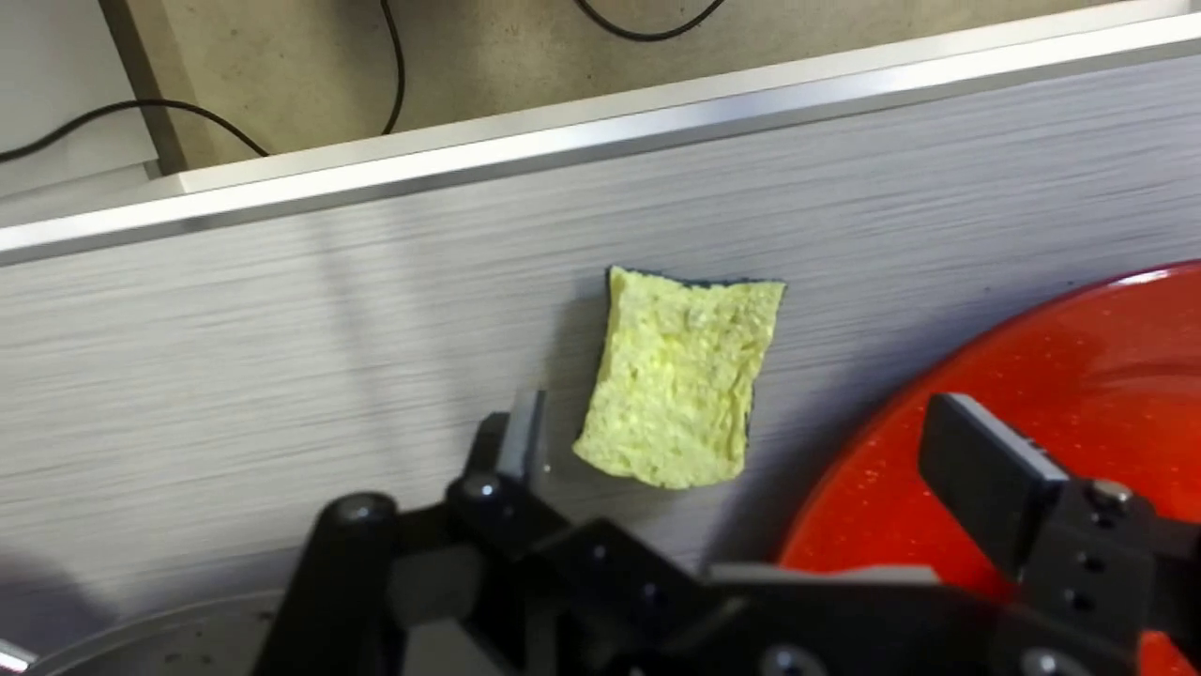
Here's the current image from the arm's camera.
Operator: Does the width of the sponge at (690, 330) fall short of 9 cm?
Robot: yes
Operator: Is the red plate at (1082, 372) to the right of the sponge at (690, 330) or to the left of it, in the image?
Robot: right
